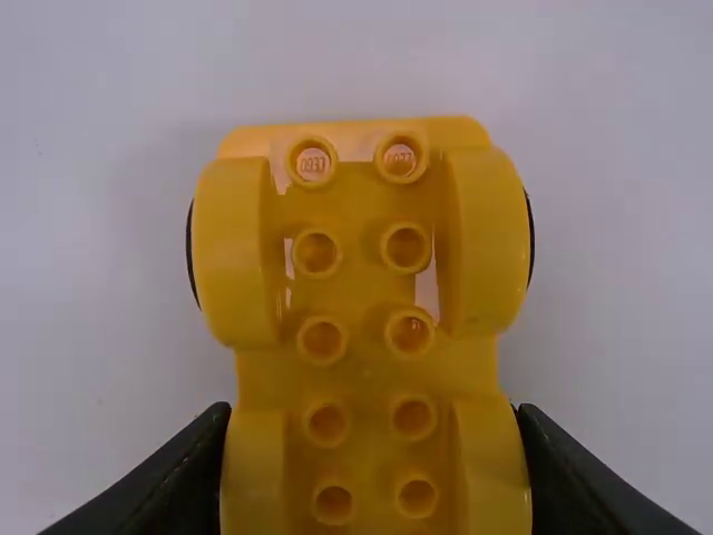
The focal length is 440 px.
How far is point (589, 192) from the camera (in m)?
0.10
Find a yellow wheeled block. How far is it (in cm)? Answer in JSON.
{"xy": [372, 428], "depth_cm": 7.9}
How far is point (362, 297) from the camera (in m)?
0.08
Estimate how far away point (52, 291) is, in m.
0.12
